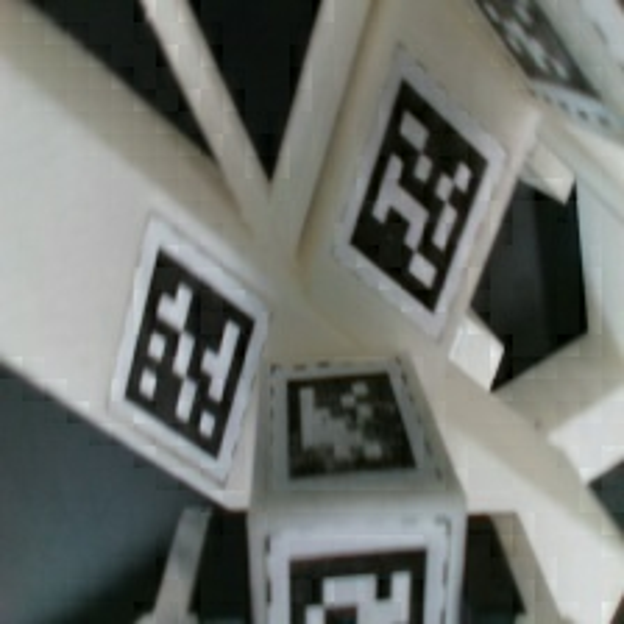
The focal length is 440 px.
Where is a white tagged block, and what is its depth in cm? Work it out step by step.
Location: (357, 511)
Edge pixels: (254, 491), (458, 491)
Size in the image = 458 - 254 = 204 px
Real size ≈ 2.8 cm
Depth = focal length · real size / size in the image = 440 · 2.8 / 204 = 6.0 cm
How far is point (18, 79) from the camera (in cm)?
7.9
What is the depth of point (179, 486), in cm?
20.8
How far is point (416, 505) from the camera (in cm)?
6.1
